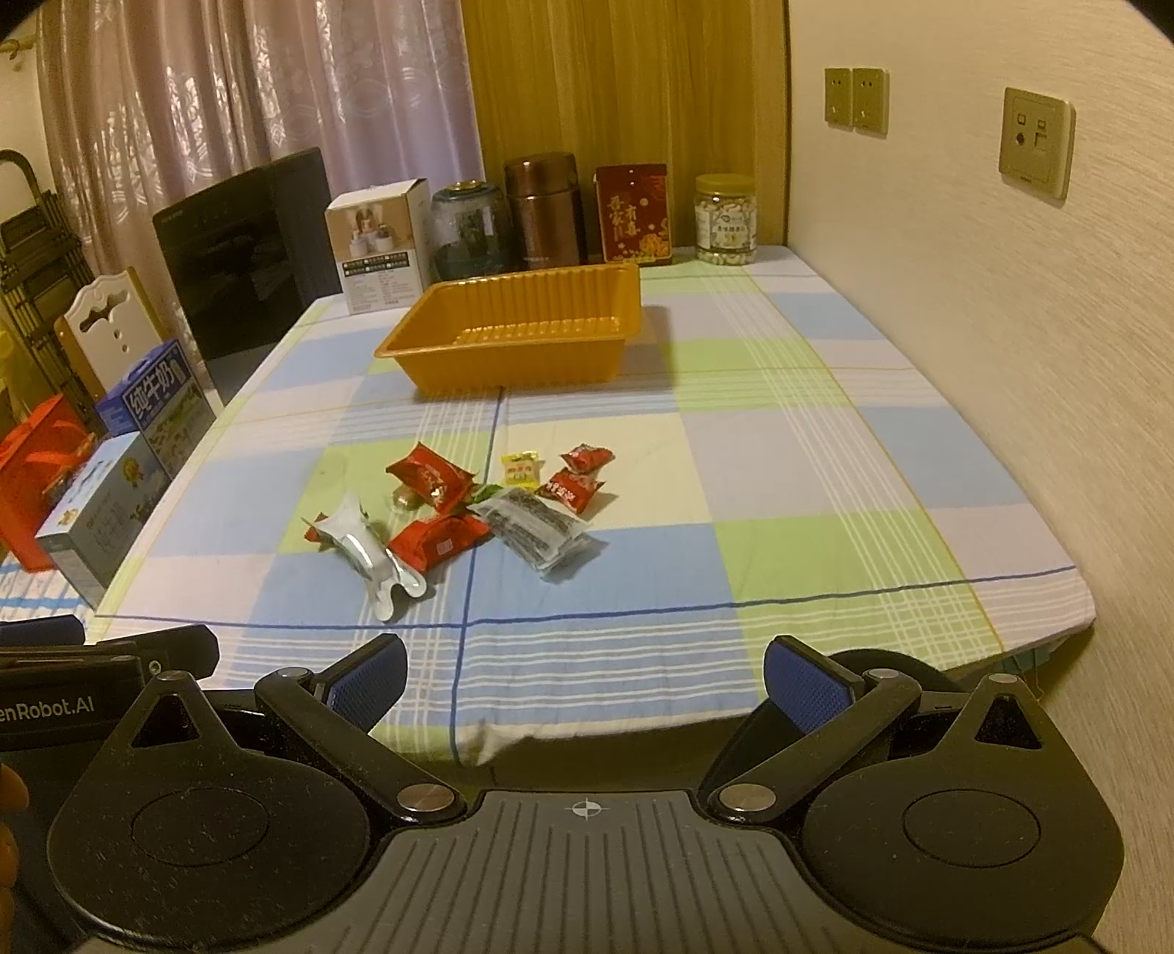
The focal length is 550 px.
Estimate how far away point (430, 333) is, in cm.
62.7
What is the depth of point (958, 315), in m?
0.442
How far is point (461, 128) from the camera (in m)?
1.324
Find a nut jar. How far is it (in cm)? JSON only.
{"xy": [723, 200], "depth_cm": 72.3}
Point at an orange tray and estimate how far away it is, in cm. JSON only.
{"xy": [556, 312], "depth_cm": 66.9}
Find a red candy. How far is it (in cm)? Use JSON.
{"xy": [572, 488], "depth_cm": 41.5}
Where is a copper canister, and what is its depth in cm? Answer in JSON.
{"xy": [540, 183], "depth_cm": 69.8}
